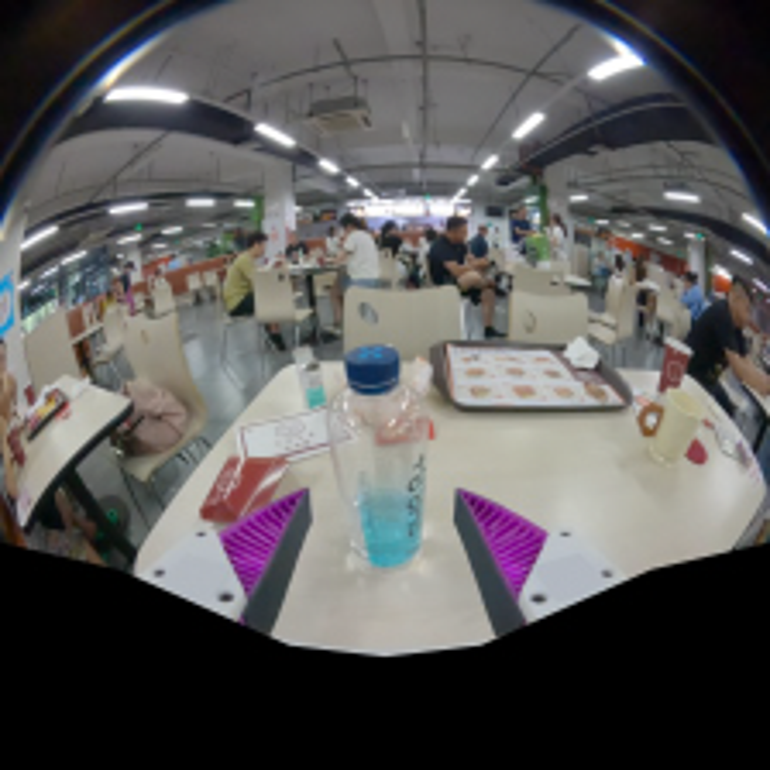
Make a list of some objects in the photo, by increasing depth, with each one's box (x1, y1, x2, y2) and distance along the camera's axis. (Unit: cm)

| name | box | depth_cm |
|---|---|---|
| red packet | [378, 419, 437, 447] | 16.9 |
| clear plastic water bottle | [327, 347, 430, 567] | 16.9 |
| red packet | [199, 457, 289, 522] | 28.7 |
| brown serving tray | [430, 340, 632, 412] | 63.2 |
| beige chair | [509, 289, 588, 344] | 78.9 |
| pink bag | [120, 382, 189, 457] | 81.3 |
| beige chair | [344, 285, 461, 361] | 86.3 |
| beige chair | [117, 313, 210, 509] | 90.3 |
| beige chair | [588, 289, 636, 358] | 160.6 |
| beige chair | [512, 265, 571, 296] | 167.7 |
| beige chair | [254, 268, 320, 344] | 204.5 |
| beige chair | [378, 251, 399, 289] | 304.3 |

